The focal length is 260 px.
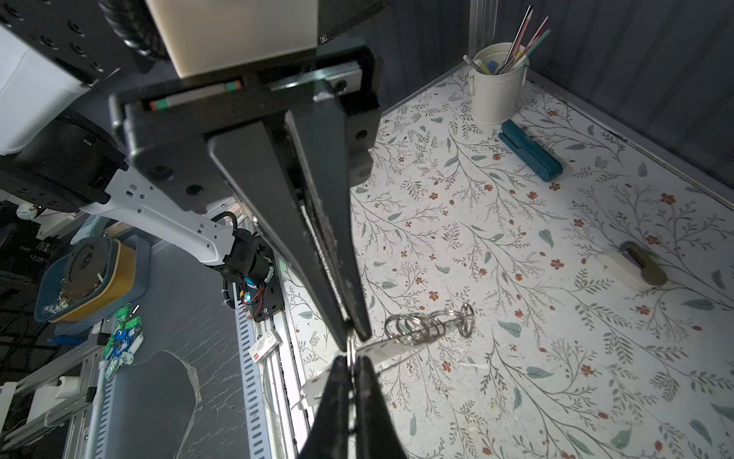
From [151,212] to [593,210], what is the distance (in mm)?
699

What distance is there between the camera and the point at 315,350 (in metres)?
0.485

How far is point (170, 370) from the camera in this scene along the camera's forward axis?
570mm

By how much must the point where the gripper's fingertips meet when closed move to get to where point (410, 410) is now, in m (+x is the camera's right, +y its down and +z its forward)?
(0.088, 0.219, 0.302)

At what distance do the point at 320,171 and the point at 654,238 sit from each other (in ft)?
1.837

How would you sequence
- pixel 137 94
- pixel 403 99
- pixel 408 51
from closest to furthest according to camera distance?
1. pixel 137 94
2. pixel 408 51
3. pixel 403 99

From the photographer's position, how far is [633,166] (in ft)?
1.462

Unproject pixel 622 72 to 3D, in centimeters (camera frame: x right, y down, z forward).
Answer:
(49.1, -25.8, 46.9)

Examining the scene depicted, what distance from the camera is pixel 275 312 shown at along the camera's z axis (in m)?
0.547

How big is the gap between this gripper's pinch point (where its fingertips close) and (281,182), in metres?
0.068

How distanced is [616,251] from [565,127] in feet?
0.865

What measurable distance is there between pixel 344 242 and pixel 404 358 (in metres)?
0.407

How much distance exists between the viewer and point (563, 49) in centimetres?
54.8

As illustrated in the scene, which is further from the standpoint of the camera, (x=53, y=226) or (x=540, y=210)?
(x=53, y=226)

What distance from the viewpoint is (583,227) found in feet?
1.411

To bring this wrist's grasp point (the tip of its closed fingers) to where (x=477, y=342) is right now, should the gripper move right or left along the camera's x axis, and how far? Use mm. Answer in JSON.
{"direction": "right", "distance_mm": 197}

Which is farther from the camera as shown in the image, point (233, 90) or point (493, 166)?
point (493, 166)

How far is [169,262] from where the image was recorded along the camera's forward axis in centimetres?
73.0

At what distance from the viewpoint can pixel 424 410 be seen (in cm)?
39.0

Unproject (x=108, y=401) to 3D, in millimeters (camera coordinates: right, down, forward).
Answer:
(-561, 381, 587)

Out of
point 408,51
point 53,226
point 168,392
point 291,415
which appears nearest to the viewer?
point 291,415

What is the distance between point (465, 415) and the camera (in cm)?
37.2

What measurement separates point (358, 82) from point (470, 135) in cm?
55.8

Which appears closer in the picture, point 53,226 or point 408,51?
point 408,51

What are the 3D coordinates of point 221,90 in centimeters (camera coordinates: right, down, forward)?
(-4.7, -4.5, 9.2)

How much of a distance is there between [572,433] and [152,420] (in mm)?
734

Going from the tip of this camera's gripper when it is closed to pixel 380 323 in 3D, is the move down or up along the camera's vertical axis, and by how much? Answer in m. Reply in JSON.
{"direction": "down", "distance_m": 0.120}
